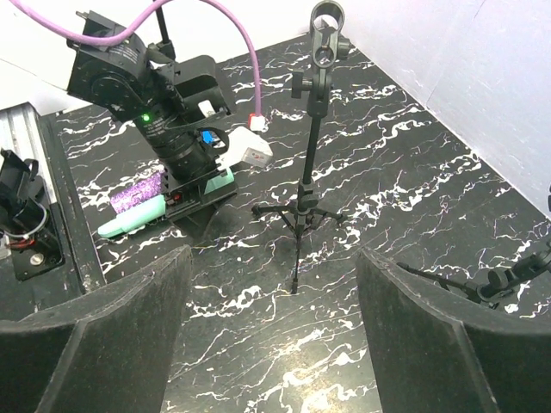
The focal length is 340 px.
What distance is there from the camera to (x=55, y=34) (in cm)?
28.6

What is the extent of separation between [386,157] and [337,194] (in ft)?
0.448

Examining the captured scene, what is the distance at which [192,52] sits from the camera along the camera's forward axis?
0.802 metres

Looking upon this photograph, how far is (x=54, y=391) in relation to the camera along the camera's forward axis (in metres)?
0.060

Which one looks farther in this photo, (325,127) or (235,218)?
(325,127)

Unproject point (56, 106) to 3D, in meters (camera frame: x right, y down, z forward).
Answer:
(-0.489, -0.231, 0.743)

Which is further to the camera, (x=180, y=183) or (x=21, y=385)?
(x=180, y=183)

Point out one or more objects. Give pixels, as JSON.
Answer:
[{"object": "tripod stand", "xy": [311, 146]}]

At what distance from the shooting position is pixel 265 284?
518 mm

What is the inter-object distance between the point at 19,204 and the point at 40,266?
103mm

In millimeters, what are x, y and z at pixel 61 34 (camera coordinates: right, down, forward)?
(-184, -150, 286)

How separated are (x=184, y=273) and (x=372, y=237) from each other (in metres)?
0.468

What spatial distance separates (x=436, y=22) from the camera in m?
0.631

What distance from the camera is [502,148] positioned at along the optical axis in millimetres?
616

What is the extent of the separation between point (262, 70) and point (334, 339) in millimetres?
609

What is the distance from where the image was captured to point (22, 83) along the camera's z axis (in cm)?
68.0

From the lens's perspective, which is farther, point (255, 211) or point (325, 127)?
point (325, 127)

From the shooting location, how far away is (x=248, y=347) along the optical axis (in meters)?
0.470
